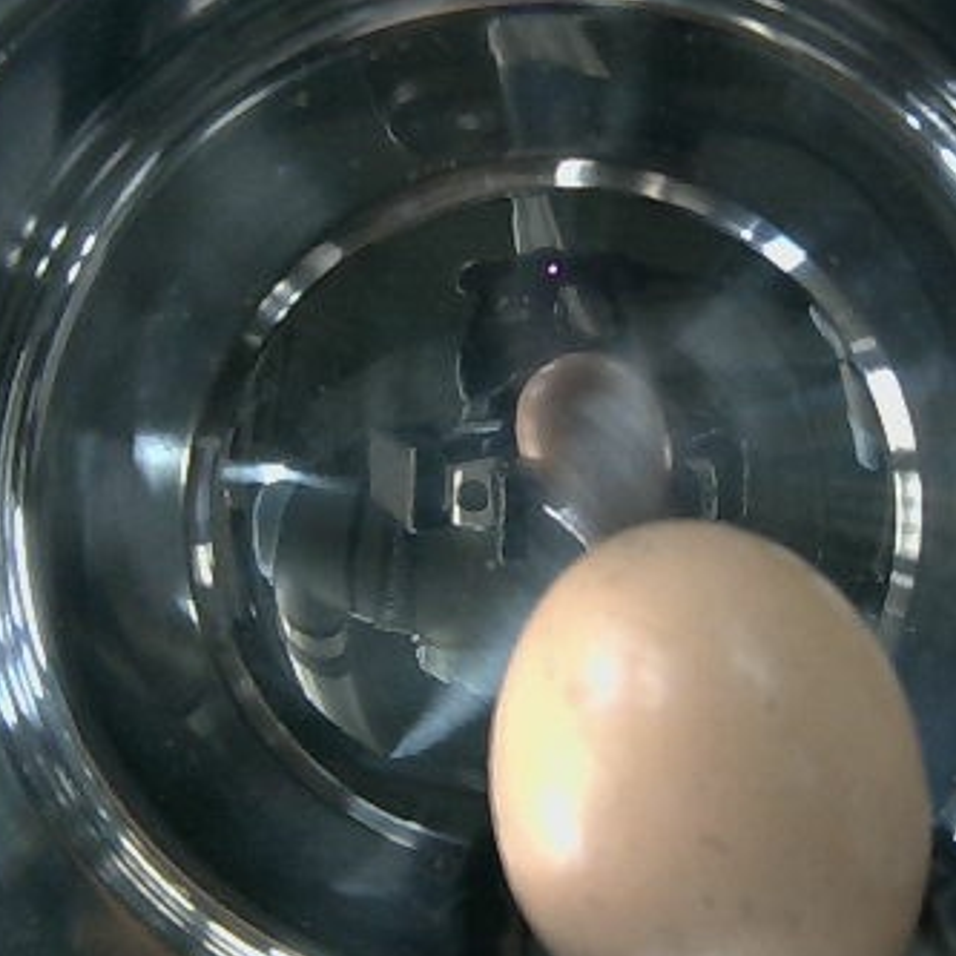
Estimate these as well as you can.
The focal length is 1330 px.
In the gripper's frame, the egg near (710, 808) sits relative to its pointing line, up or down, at 0.025m up.
